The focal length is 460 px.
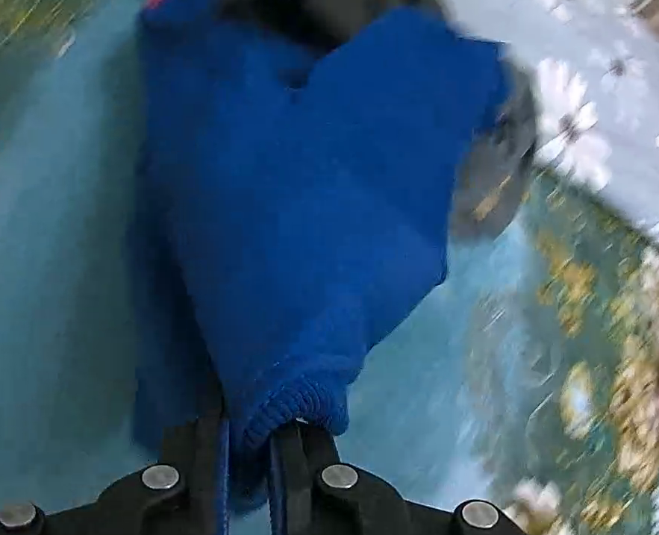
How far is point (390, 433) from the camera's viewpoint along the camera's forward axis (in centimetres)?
41.3

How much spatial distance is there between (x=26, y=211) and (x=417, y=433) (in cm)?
41.1

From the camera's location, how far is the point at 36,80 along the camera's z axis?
349 millimetres

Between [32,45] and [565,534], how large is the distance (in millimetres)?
848

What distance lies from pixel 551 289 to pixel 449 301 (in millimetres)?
176

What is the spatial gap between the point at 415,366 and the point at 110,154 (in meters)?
0.347

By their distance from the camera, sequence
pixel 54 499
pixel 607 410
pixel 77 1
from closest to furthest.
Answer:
pixel 54 499
pixel 77 1
pixel 607 410

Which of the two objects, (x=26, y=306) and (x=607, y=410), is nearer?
(x=26, y=306)

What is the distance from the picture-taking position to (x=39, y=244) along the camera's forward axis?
318 millimetres

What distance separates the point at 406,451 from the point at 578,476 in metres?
0.296

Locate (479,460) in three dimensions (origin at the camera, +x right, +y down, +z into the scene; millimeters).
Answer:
(169, 203, 449)

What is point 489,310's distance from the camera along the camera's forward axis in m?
0.487

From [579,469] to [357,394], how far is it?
36.4 cm

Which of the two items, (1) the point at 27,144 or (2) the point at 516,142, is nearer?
(1) the point at 27,144

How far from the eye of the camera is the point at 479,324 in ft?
1.581

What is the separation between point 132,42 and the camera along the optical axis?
0.398 metres

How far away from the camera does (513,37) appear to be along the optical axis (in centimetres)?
59.8

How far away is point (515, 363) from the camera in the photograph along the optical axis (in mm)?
500

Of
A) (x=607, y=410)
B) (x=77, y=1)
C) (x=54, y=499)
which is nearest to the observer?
(x=54, y=499)

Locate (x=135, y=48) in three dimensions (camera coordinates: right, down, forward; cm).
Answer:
(-18.7, -22.3, 39.7)

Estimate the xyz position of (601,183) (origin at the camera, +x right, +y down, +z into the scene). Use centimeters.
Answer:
(42.9, -12.4, 61.5)

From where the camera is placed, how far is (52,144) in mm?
342

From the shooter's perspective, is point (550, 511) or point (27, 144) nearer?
point (27, 144)
